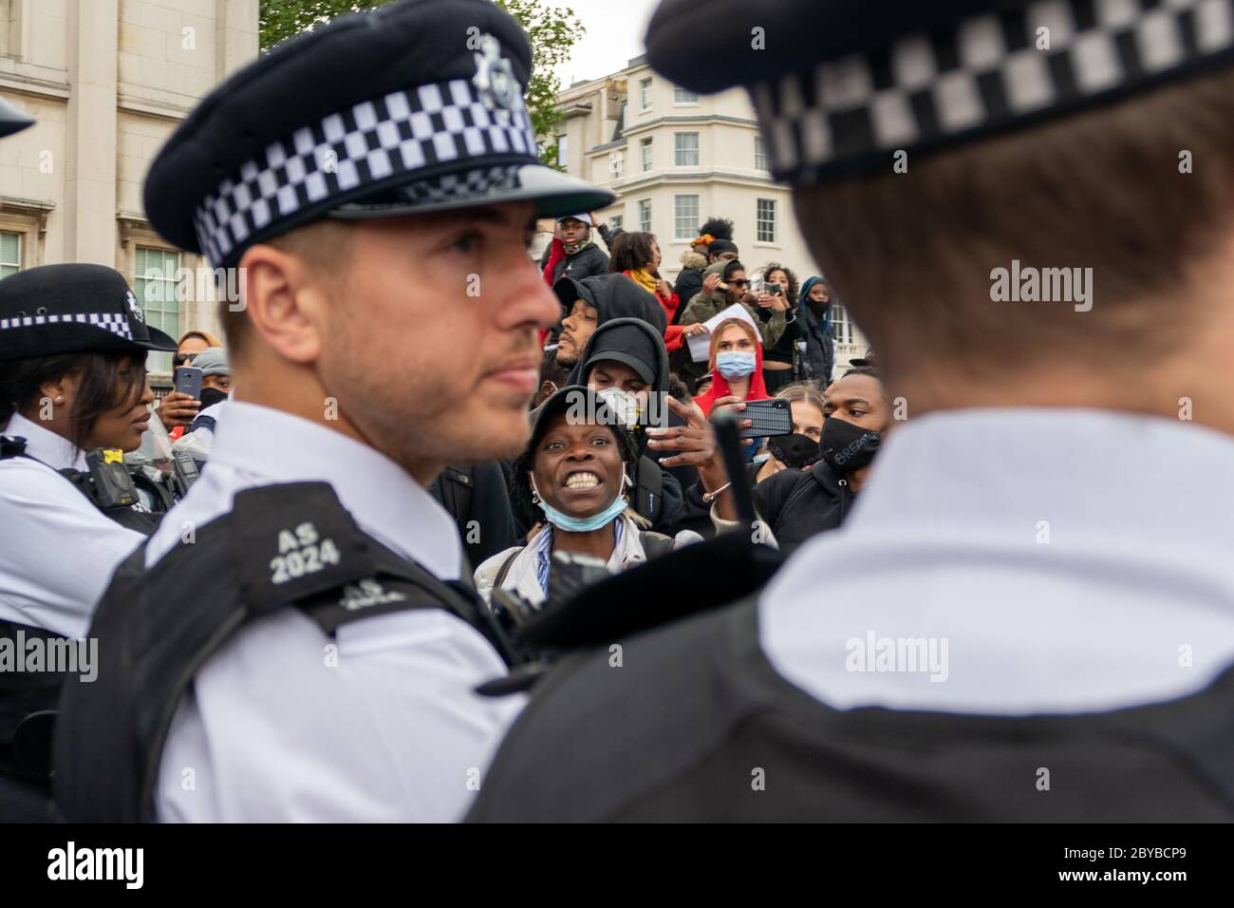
Does the black stab vest at (206,620) lie beyond 0.9 metres of the camera? Write 1 for yes and 0 for no.
1
Estimate the distance between the camera and the black hoodie at (659,386). (in meters)
4.25 metres
How far from the camera would you say the blue surgical face mask at (580,521) is, in meters?
3.71 metres
